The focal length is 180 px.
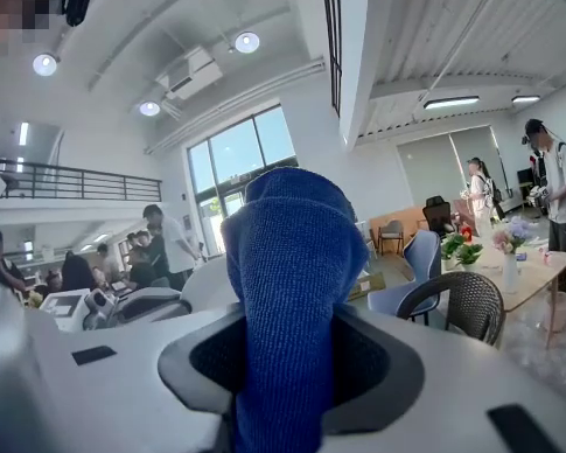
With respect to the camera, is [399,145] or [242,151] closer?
[399,145]

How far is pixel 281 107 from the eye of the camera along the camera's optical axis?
4128 mm

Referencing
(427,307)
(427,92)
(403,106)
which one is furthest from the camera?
(403,106)

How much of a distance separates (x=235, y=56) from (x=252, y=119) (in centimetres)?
181.0

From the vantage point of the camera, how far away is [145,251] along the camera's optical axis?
2.443 m

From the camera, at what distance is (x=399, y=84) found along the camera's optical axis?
1.699m

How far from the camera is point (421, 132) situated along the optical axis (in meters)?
3.253

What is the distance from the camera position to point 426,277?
0.843m

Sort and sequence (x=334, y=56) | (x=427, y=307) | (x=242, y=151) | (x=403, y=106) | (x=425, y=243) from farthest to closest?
(x=242, y=151), (x=403, y=106), (x=334, y=56), (x=425, y=243), (x=427, y=307)

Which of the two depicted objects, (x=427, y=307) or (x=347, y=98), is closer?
(x=427, y=307)

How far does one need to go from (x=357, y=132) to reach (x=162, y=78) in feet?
15.268

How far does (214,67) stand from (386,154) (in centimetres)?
466.5

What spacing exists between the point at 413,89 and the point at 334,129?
7.473 ft

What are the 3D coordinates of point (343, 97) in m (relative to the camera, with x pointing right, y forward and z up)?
(0.908, 2.181, 1.950)

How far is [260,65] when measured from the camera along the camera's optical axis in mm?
3666

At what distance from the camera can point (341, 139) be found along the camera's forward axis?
3.698m

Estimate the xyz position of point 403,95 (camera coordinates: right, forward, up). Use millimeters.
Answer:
(1666, 1759, 1814)

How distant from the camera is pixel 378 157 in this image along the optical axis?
360.4 cm

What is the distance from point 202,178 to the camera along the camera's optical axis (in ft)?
17.302

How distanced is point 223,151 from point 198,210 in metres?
2.024

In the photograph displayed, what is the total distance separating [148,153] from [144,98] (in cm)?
195.9

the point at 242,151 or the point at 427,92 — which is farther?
the point at 242,151

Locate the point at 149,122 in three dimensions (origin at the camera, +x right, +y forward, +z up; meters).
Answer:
(-4.781, 4.818, 3.603)
